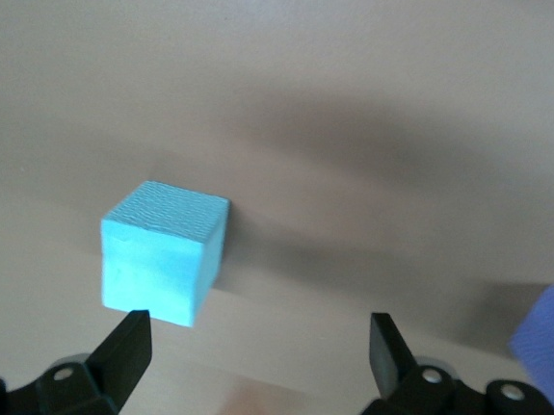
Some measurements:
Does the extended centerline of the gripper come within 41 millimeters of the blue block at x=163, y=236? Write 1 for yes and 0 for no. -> 0
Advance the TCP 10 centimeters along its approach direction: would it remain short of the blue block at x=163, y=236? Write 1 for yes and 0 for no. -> 0
